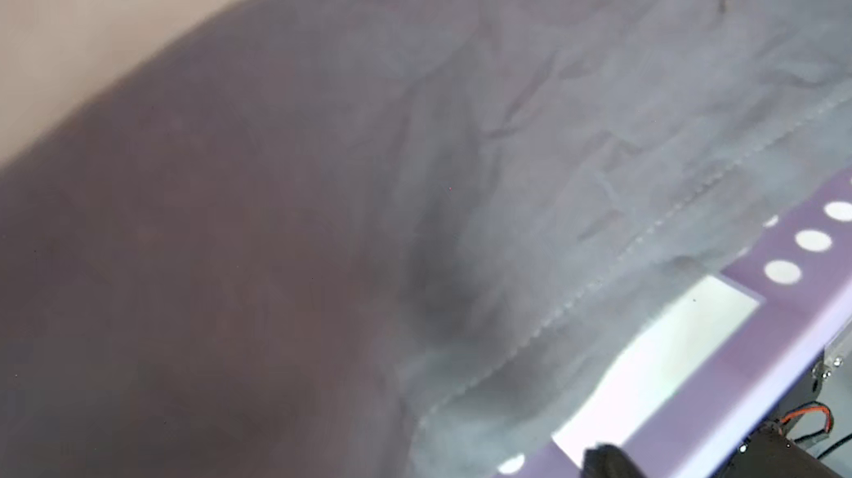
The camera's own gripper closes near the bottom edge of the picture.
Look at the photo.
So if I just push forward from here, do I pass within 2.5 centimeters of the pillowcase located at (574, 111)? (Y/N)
N
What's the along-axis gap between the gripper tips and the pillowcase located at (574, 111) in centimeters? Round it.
about 2 centimeters
